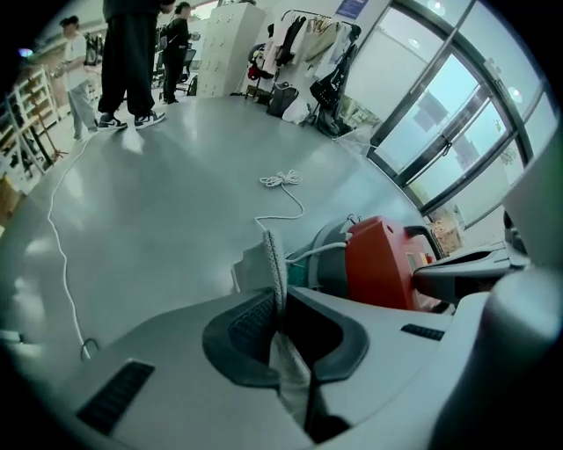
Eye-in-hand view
Quick sanity check: the spot at (352, 118) more than 0.9 meters out from the camera? True or false?

True

Next, the distance between the spot at (352, 118) and the spot at (341, 192). [meters]

1.794 meters

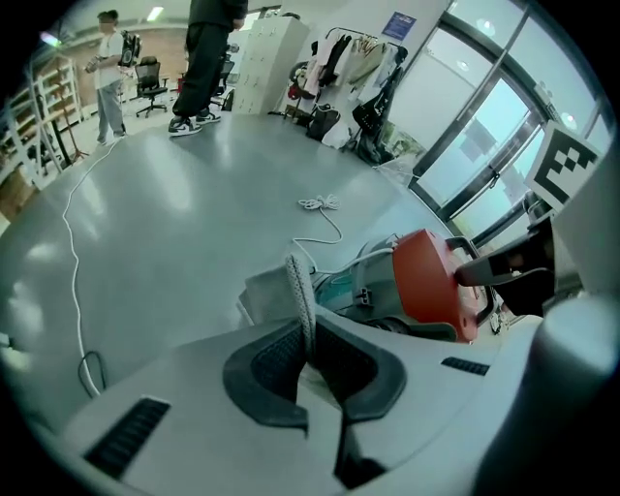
Quick sanity check: the vacuum cleaner located at (436, 282) more than 0.06 meters out from the camera? True or false?

True

Next, the distance between the vacuum cleaner located at (436, 282) and the spot at (232, 221). [meters]

0.633 meters

